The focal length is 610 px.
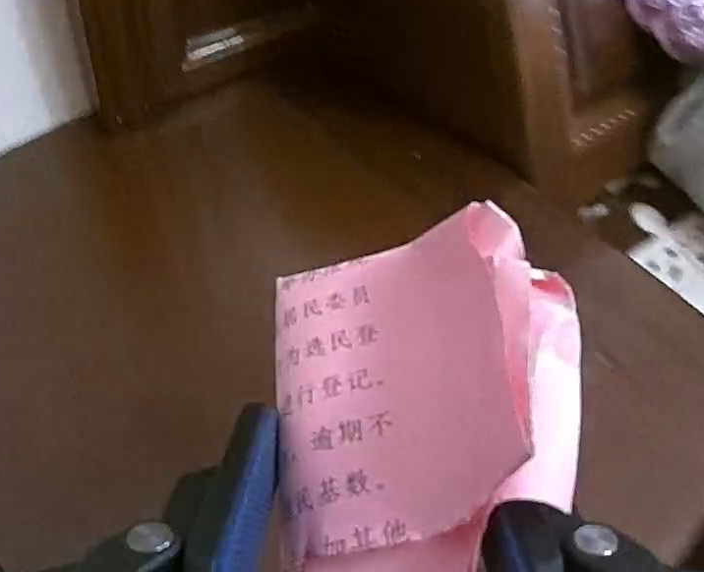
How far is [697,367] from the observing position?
9.53 inches

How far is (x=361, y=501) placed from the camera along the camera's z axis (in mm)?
100

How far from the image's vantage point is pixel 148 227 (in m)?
0.297

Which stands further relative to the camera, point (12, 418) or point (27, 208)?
point (27, 208)

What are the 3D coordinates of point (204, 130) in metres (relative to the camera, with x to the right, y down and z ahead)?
(-0.092, -0.096, 0.355)

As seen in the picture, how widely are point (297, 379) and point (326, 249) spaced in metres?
0.172

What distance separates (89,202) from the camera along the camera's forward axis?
310 millimetres

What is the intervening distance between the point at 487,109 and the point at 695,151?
0.167 m

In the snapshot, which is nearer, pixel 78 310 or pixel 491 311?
pixel 491 311

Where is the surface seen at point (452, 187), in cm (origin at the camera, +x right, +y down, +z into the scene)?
(5.5, -5.4, 32.1)

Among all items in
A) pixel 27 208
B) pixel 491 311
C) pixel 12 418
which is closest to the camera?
pixel 491 311

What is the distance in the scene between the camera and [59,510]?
19.7 cm

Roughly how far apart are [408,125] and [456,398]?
286mm

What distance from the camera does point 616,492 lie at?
0.205 m

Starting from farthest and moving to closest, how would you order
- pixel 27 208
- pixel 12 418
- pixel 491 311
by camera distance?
pixel 27 208 > pixel 12 418 > pixel 491 311

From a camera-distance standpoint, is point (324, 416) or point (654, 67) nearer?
point (324, 416)

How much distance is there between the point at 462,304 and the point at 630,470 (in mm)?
154

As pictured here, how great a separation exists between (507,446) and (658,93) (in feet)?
1.288

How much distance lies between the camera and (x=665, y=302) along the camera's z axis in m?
0.268

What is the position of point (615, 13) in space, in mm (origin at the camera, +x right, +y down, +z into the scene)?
(180, -187, 353)

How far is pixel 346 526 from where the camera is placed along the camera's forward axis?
100 millimetres

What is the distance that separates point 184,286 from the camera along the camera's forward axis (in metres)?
0.271

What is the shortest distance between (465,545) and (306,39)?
0.394 m
